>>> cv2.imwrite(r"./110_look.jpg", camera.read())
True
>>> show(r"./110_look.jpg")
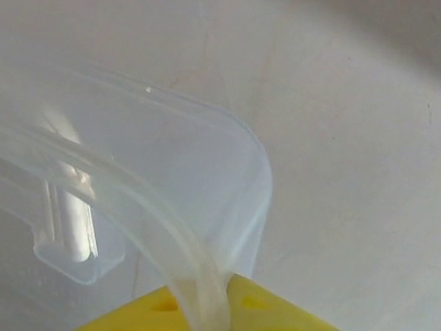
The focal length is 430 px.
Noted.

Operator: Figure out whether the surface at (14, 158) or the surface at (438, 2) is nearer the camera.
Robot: the surface at (438, 2)
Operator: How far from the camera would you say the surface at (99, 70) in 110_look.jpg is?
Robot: 8.6 inches
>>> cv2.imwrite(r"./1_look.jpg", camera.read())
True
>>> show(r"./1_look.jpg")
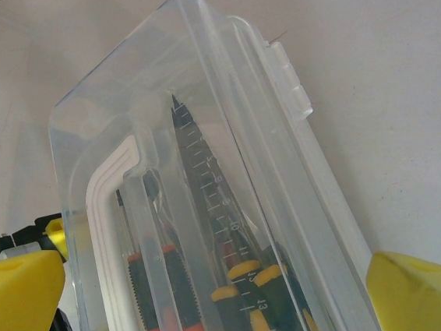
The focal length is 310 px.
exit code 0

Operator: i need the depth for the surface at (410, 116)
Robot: 7.9 inches
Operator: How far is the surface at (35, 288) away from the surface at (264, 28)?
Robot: 10.1 inches
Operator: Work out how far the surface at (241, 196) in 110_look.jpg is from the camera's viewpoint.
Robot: 7.6 inches
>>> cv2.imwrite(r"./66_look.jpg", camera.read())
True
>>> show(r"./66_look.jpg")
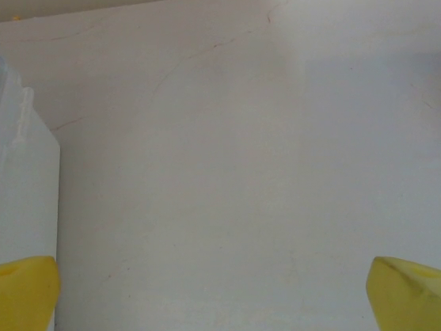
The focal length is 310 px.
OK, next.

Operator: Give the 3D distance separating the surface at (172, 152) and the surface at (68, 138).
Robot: 3.7 inches
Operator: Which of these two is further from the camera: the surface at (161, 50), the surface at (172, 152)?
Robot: the surface at (161, 50)
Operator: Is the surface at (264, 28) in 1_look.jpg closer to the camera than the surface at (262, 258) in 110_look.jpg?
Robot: no
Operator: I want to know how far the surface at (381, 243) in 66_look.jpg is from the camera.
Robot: 6.4 inches
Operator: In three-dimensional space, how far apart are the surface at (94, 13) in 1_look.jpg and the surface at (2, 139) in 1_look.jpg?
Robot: 11.4 inches
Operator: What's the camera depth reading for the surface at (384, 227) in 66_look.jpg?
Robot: 6.6 inches
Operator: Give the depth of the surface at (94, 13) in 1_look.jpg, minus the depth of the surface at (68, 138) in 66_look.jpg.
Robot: 6.3 inches
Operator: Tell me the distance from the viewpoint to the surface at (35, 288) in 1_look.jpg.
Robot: 3.2 inches
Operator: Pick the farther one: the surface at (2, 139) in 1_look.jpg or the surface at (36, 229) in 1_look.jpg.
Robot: the surface at (2, 139) in 1_look.jpg
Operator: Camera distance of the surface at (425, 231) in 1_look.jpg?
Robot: 7.5 inches
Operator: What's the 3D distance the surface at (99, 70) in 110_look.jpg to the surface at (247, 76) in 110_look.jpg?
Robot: 3.1 inches
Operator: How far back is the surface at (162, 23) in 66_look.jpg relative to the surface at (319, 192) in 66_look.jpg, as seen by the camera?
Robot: 6.5 inches
